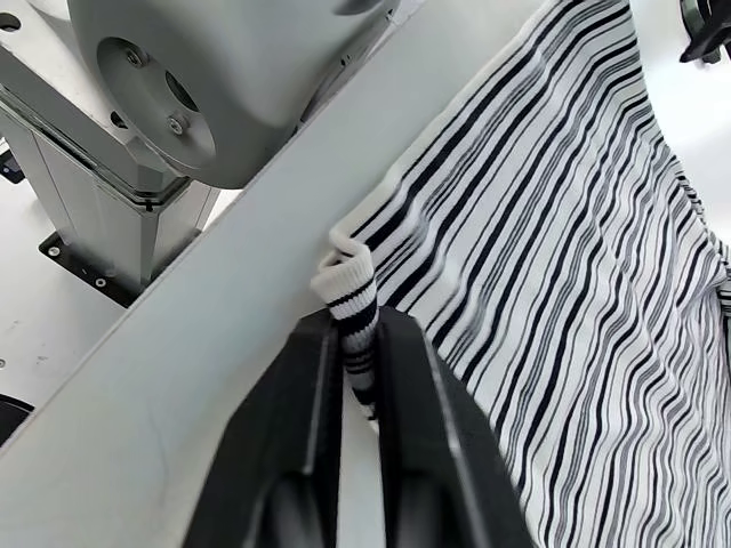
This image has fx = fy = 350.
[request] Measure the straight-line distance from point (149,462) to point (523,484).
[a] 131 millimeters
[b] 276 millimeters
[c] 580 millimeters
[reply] a
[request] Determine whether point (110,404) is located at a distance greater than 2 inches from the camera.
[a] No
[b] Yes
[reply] b
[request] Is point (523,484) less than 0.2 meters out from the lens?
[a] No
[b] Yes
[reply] b
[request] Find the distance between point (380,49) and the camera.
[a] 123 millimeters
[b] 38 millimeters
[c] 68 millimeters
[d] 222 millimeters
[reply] a
